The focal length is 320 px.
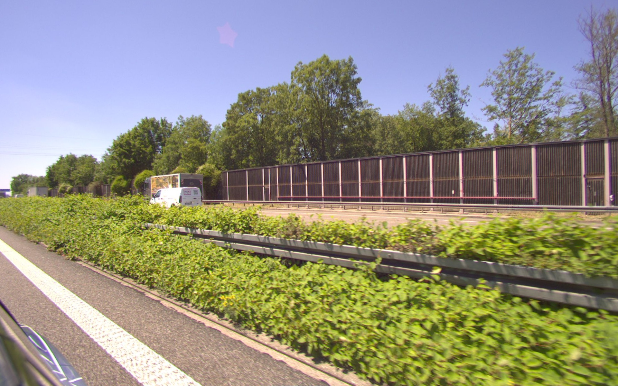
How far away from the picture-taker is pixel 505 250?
317 cm

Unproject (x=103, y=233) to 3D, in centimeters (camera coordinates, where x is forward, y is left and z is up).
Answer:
(900, 562, -114)

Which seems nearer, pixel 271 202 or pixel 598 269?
pixel 598 269

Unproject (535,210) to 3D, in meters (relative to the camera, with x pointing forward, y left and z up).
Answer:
(17.91, -12.90, -1.00)

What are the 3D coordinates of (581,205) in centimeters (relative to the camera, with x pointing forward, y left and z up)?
(1806, -1559, -73)

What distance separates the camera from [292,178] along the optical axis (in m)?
32.2

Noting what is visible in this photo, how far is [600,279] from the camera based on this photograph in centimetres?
261

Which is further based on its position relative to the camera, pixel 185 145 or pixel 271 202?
pixel 185 145

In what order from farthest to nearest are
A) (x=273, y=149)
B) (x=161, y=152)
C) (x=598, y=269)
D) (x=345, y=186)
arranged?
1. (x=161, y=152)
2. (x=273, y=149)
3. (x=345, y=186)
4. (x=598, y=269)

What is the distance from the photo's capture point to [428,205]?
21873 millimetres

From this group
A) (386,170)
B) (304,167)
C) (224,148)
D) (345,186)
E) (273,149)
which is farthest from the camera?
(224,148)

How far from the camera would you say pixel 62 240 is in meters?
8.65

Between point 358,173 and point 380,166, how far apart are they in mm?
2085

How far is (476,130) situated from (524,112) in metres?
3.36

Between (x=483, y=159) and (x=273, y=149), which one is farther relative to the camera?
(x=273, y=149)

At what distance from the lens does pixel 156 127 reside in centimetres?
6349

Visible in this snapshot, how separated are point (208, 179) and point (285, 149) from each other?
48.1 ft

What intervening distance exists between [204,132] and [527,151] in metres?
43.1

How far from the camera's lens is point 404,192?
2438 cm

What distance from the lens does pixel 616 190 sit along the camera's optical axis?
56.5 ft

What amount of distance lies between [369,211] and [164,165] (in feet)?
146

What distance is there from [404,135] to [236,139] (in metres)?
32.5

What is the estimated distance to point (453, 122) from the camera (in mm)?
26240
